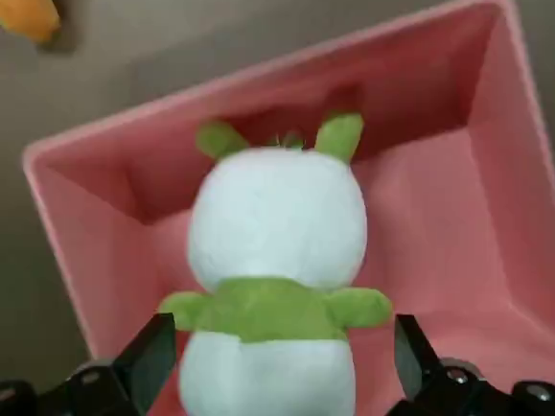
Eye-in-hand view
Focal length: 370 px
1. How far is the white doll beyond where the jaws currently end, along the gripper axis?
5.7 centimeters.
2. Side offset from my fingertips to the white doll?
Left by 0.8 centimeters.
3. up or down in the cam view to aim at the white doll
Up.
